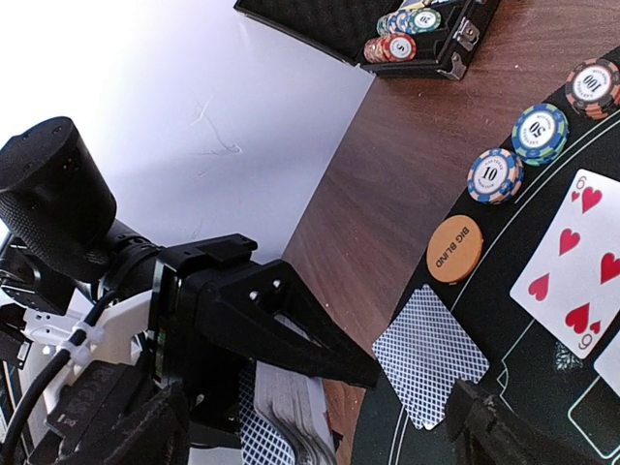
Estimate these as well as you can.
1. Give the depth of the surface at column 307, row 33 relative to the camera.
42.2 centimetres from the camera.
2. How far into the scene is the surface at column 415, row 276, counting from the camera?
Its depth is about 24.3 centimetres.
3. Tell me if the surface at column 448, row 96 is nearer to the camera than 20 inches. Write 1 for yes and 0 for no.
1
